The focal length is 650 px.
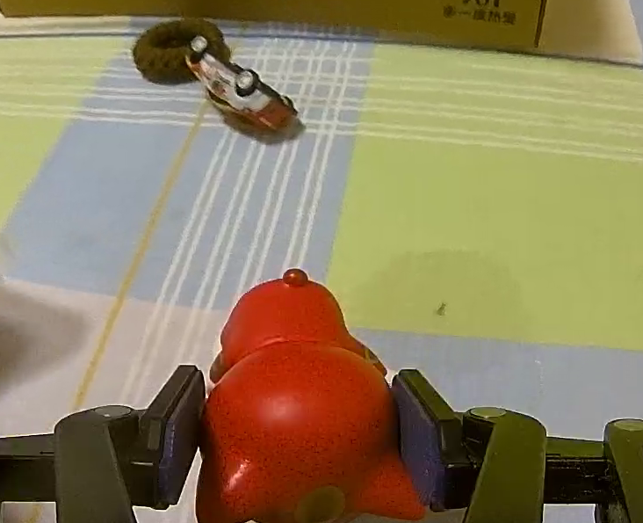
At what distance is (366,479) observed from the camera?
4.71 inches

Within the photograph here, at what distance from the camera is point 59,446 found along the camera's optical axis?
0.084m

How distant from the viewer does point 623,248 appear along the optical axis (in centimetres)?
23.8

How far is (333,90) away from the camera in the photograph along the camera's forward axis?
0.303 metres

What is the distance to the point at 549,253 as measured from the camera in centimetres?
23.9

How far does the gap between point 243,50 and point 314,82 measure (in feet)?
0.155

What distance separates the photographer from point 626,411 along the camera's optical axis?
0.651 ft

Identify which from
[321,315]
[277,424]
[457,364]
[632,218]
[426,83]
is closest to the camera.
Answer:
[277,424]

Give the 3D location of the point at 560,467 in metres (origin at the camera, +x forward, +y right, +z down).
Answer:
(0.087, 0.034, 0.030)

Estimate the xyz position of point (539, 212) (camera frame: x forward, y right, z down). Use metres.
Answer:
(0.252, 0.087, -0.019)

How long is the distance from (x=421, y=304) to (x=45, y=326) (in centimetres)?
13.9

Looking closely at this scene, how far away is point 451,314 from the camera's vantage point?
227mm

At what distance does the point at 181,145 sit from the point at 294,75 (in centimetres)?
6.8

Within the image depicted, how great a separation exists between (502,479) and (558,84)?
0.263m

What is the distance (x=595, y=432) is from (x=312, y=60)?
0.220 meters

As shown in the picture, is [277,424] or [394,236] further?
[394,236]

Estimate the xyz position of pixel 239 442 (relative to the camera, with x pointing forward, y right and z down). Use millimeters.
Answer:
(116, -15, 33)

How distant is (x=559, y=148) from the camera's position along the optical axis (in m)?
0.272

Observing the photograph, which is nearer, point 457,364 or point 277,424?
point 277,424

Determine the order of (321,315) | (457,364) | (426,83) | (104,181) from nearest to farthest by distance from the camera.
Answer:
(321,315) → (457,364) → (104,181) → (426,83)

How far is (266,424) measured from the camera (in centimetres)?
11.6

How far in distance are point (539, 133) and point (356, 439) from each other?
20.4 cm

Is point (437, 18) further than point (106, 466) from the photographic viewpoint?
Yes
